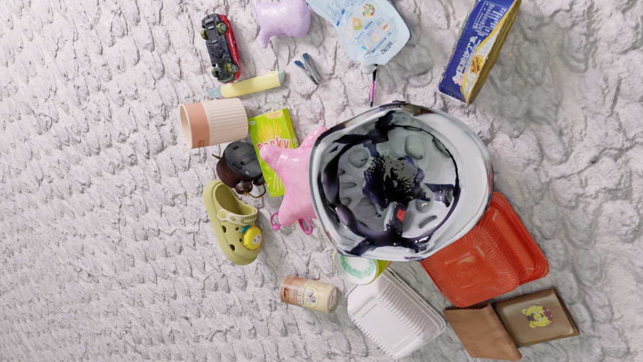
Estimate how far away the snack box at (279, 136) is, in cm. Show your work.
Edge pixels: (256, 115), (282, 195)
Actual size ≈ 15.7 cm
Size in pixels = sqrt((282 - 256)^2 + (195 - 115)^2) = 84 px
Focal length ≈ 460 px
Distance = focal length * actual size / size in pixels = 460 * 15.7 / 84 = 86.0 cm
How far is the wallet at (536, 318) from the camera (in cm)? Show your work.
Edge pixels: (493, 304), (579, 334)
Actual size ≈ 14.8 cm
Size in pixels = sqrt((579 - 493)^2 + (334 - 304)^2) = 91 px
Distance = focal length * actual size / size in pixels = 460 * 14.8 / 91 = 74.8 cm
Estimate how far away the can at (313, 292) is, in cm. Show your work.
Edge pixels: (280, 286), (339, 301)
Actual size ≈ 12.5 cm
Size in pixels = sqrt((339 - 280)^2 + (301 - 286)^2) = 61 px
Distance = focal length * actual size / size in pixels = 460 * 12.5 / 61 = 94.3 cm
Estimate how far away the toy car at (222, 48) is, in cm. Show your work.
Edge pixels: (211, 13), (230, 82)
Actual size ≈ 12.8 cm
Size in pixels = sqrt((230 - 211)^2 + (82 - 13)^2) = 72 px
Distance = focal length * actual size / size in pixels = 460 * 12.8 / 72 = 81.8 cm
